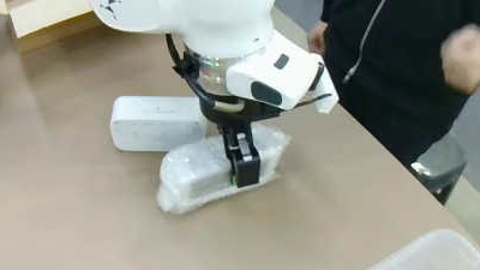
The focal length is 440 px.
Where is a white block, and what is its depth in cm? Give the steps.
Location: (148, 124)
Endpoints: (110, 123), (205, 125)
Apparent size = sqrt((205 - 110)^2 + (125 - 123)^2) = 95 px
True size ≈ 13.3 cm
Distance = focal length * true size / apparent size = 440 * 13.3 / 95 = 61.6 cm
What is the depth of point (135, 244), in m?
0.537
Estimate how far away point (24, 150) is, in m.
0.602
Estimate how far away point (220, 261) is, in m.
0.537
